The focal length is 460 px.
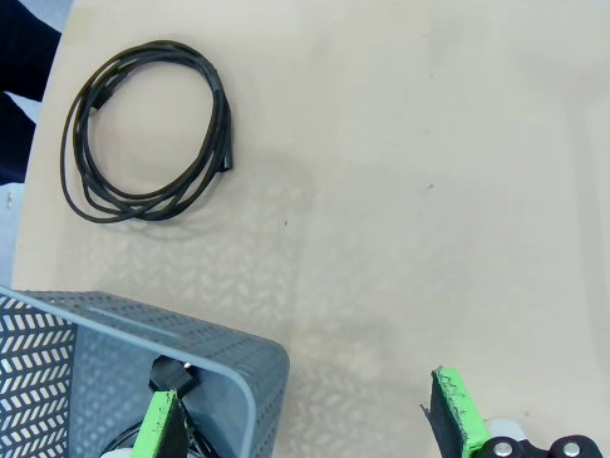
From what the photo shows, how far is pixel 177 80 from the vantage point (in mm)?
382

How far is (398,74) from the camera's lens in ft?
1.14

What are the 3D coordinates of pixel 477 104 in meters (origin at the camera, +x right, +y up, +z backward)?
(0.137, 0.100, -0.336)

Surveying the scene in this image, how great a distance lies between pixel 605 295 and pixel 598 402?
0.09 metres

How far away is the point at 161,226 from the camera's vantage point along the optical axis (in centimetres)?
37.7

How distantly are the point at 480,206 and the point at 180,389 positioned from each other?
27.2cm

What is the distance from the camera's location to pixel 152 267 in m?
0.38

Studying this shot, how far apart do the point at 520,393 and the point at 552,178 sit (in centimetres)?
17.3

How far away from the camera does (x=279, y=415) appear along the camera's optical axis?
1.108 ft

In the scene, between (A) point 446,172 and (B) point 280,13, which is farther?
(B) point 280,13

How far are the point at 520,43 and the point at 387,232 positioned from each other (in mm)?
200

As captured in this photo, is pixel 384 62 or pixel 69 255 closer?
pixel 384 62

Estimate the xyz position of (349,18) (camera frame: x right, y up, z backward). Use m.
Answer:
(0.038, 0.180, -0.358)

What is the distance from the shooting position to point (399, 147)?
13.59 inches

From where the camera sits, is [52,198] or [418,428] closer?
[418,428]

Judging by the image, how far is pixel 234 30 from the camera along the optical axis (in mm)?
376

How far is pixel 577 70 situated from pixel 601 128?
0.175 ft

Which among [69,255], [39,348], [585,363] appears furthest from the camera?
[69,255]

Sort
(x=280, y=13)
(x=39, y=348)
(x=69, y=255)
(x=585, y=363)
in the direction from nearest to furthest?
(x=585, y=363), (x=39, y=348), (x=280, y=13), (x=69, y=255)

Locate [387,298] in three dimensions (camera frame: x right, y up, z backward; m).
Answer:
(0.063, -0.053, -0.341)

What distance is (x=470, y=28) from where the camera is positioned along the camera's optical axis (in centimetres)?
34.0

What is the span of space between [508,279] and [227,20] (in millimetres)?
325

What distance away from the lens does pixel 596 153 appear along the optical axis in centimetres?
31.6
